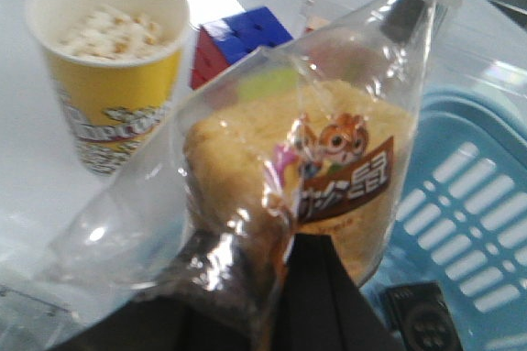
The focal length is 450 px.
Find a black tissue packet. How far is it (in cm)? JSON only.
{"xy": [418, 307], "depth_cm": 41.2}
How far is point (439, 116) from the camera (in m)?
0.36
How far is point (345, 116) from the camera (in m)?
0.12
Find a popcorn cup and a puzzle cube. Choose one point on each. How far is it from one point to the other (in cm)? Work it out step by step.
Popcorn cup: at (114, 101), depth ≈ 35.5 cm
Puzzle cube: at (226, 39), depth ≈ 47.5 cm
Offset in the image plane ≈ 11.4 cm
Depth offset = 47.5 − 35.5 = 12.0 cm
Straight-line distance = √(offset in the image plane² + depth offset²) = √(11.4² + 12.0²) = 16.6 cm
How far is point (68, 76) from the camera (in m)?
0.33
